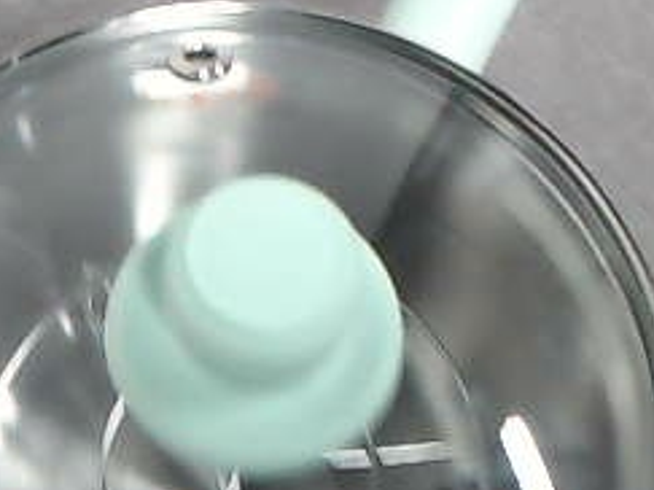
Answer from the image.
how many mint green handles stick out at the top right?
there's one handle sticking out there.
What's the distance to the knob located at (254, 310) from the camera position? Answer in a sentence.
Looking through the camera, the knob located at (254, 310) is about 7.3 in away.
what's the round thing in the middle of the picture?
it's the mint green knob on a clear glass lid.
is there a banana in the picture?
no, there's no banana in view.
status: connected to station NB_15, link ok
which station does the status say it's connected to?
it's connected to station NB_15.
